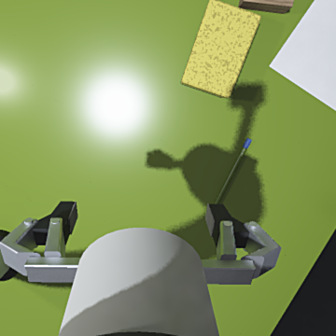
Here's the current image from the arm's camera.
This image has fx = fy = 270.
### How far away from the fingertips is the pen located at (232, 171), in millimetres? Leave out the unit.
258

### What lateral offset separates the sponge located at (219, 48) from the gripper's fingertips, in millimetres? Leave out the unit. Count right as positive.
94

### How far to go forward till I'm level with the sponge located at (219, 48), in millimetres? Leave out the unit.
216

